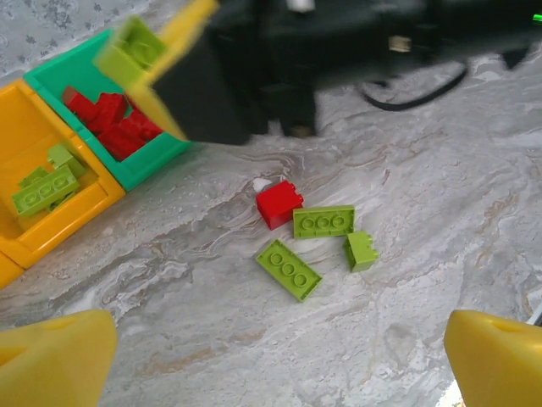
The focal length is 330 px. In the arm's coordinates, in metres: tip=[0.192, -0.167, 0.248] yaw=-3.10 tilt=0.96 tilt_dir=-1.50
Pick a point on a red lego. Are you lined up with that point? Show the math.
Red lego: at (278, 203)
Spot straight below the gripper: (289, 370)
Error right in the picture ≈ -0.009 m
Error up in the picture ≈ 0.154 m
Picture right, in the arm's axes = (cos(yaw), sin(yaw)) = (cos(-3.10), sin(-3.10)) = (-0.999, -0.042)
Picture up, in the arm's axes = (-sin(yaw), cos(yaw)) = (0.042, -0.999)
Move = error right × picture right + error up × picture up = -0.009 × (-0.999, -0.042) + 0.154 × (0.042, -0.999) = (0.015, -0.153) m
Target = tip + move = (0.192, -0.167) + (0.015, -0.153) = (0.207, -0.320) m
Length of the move = √(0.015² + (-0.153)²) = 0.154 m
Lined up (within 0.02 m)? 0.154 ≥ 0.02, so no
